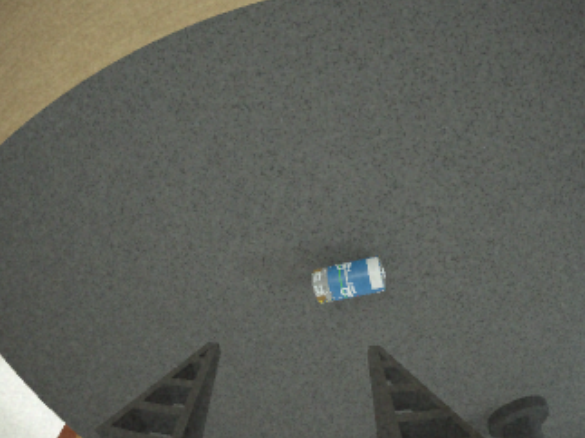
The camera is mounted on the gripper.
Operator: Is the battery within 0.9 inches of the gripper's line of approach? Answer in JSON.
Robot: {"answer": false}
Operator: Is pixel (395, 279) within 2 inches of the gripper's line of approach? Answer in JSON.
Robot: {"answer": false}
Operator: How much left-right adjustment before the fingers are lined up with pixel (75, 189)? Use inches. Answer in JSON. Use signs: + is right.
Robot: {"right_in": -8.5}
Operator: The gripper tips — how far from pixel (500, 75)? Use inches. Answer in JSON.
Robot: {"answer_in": 7.7}
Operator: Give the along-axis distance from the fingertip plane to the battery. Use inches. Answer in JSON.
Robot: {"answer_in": 4.2}
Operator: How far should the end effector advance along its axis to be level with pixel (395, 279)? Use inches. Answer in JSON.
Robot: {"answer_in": 5.0}
